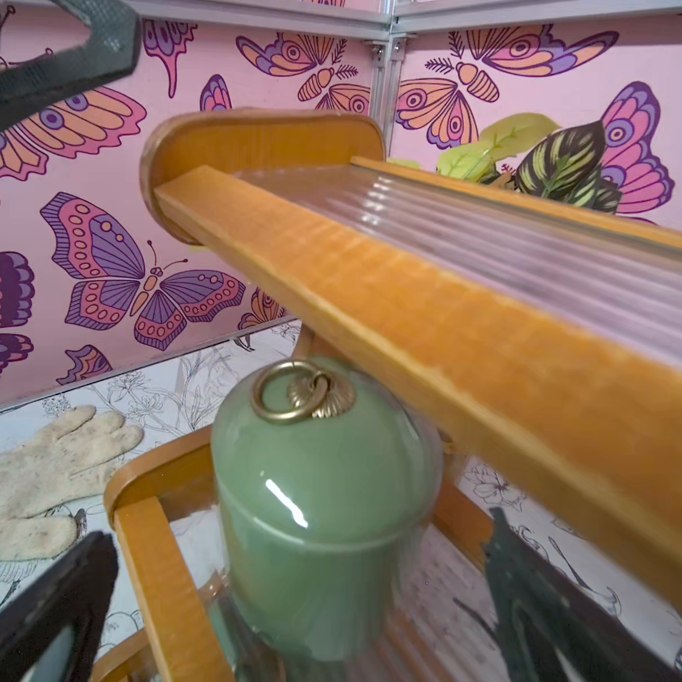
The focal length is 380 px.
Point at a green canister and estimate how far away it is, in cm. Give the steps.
Location: (327, 460)
Edges: (215, 467), (415, 549)
Apparent span = sqrt((415 - 215)^2 + (549 - 467)^2) = 216 px
True span: about 6.4 cm
Depth = focal length * true span / apparent span = 380 * 6.4 / 216 = 11.3 cm
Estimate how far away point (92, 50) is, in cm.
11.6
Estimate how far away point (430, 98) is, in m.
0.572
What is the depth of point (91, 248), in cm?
50.0
